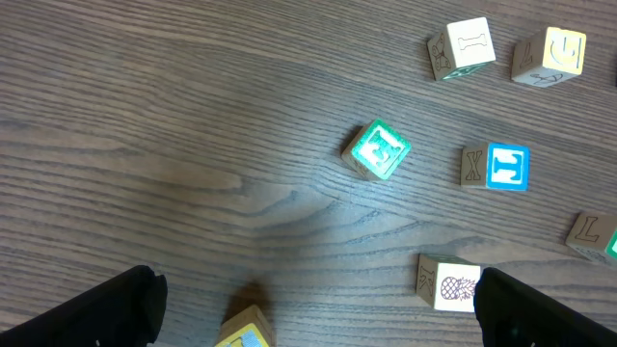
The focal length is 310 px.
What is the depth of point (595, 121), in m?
0.252
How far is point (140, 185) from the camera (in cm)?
21.6
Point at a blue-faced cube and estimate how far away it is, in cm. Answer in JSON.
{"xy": [494, 162], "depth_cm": 20.9}
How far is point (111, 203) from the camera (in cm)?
21.3
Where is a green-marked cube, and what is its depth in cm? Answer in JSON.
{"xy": [592, 239], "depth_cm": 22.7}
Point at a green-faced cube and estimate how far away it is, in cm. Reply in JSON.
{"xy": [376, 152], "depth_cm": 20.2}
